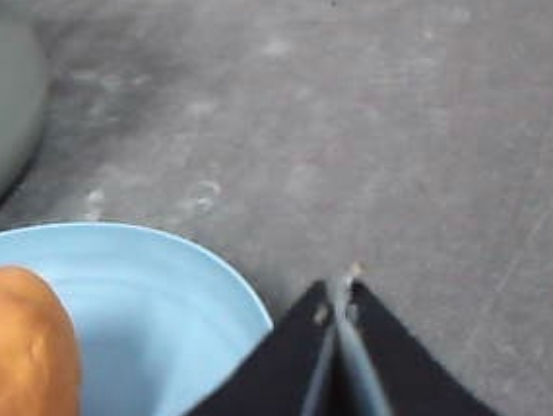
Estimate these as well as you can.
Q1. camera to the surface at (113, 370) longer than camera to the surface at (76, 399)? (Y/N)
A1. Y

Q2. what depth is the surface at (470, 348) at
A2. approx. 28.1 centimetres

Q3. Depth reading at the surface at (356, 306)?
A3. approx. 12.0 centimetres

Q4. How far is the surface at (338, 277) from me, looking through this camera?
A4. approx. 32.2 centimetres

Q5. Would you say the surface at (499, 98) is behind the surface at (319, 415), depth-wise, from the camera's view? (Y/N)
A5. Y

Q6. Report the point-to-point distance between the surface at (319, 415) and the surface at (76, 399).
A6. approx. 17.1 centimetres

